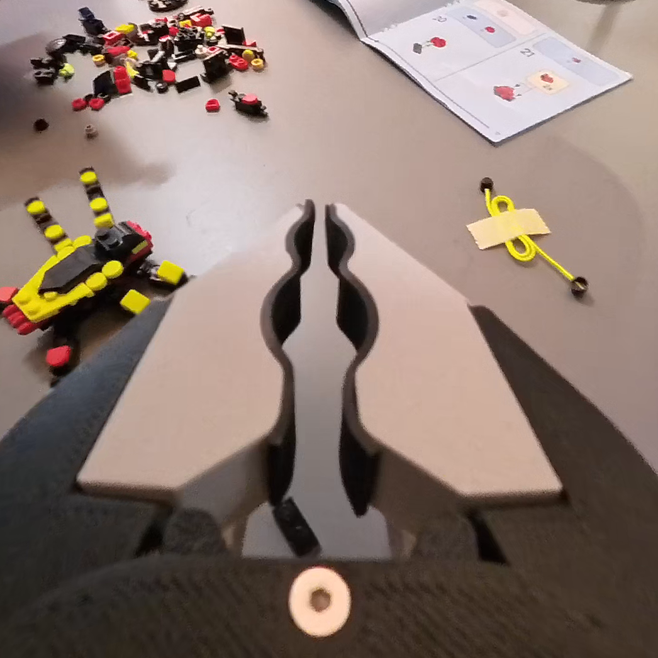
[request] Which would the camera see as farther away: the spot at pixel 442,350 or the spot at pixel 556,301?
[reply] That would be the spot at pixel 556,301.
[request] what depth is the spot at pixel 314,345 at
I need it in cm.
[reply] Looks like 21.0 cm.
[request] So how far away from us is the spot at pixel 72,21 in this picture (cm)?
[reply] Somewhere near 36.3 cm.
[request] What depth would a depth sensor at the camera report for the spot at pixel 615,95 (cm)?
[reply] The camera is 27.3 cm from the spot at pixel 615,95.
